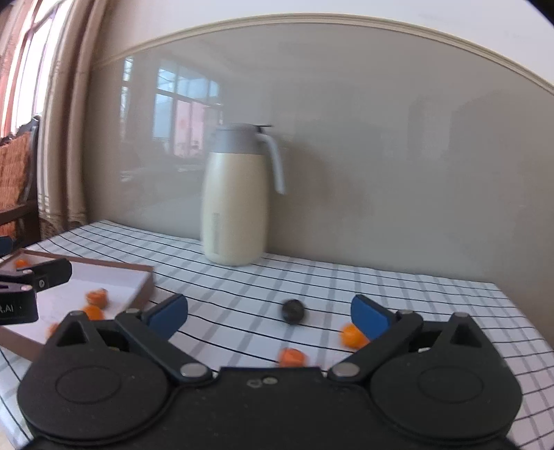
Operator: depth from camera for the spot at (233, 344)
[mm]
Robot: 293 mm
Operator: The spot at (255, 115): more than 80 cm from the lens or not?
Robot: no
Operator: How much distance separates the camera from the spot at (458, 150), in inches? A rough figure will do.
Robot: 17 in
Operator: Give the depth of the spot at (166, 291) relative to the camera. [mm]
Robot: 389 mm
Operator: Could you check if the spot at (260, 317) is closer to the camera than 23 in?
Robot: yes
